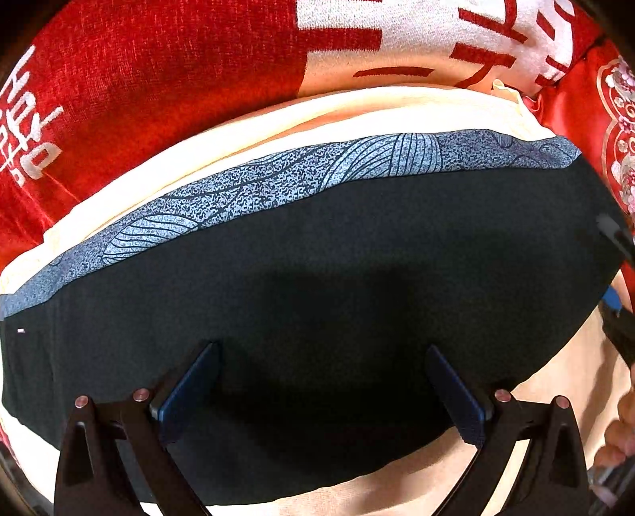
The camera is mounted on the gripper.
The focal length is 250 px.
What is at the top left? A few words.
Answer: Red fabric with white characters
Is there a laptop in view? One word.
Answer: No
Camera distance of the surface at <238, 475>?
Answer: approximately 94 millimeters
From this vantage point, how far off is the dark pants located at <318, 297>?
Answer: approximately 119 millimeters
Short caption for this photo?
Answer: Gripper over dark fabric with patterned blue trim
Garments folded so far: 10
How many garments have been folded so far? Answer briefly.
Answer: 10 garments
